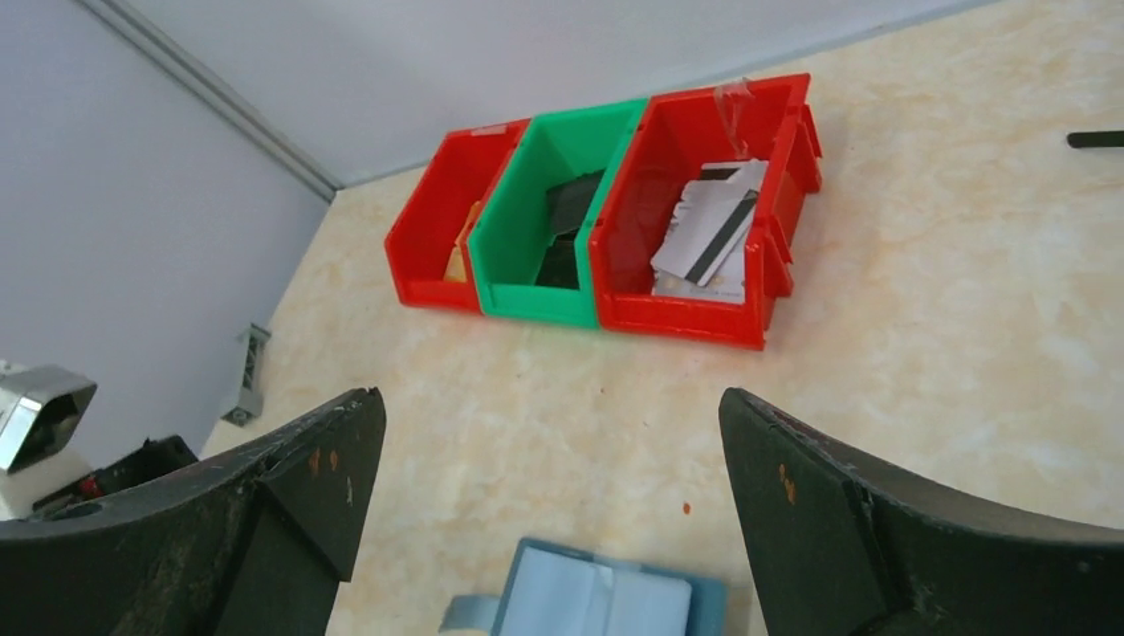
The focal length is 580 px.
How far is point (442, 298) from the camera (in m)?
0.528
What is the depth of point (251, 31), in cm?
66.4
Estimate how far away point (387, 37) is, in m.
0.623
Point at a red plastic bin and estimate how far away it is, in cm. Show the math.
Position in the image: (680, 139)
Opposite edges: (688, 338), (721, 87)
Span in the image = √((721 - 688)² + (338 - 87)²) = 253 px
Actual span ≈ 18.1 cm
Distance = focal length × actual span / span in the image = 580 × 18.1 / 253 = 41.5 cm
